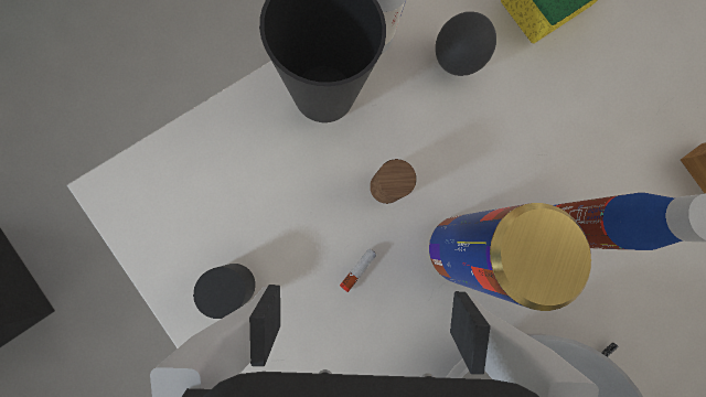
How far back from the lens is the cup located at <323, 51>? Answer: 11.7 inches
Let me know how far beyond the bottle located at <640, 221> the ball located at <466, 43> sits along the viewing direction. Answer: 2.5 inches
I need to know: is the cylinder located at <393, 181> over 7.8 inches from the camera? Reply YES or NO. Answer: YES
camera to the point at <102, 118> distance pls Answer: 45.8 inches
Estimate the distance between the camera and the can located at <515, 255>. Answer: 7.4 inches
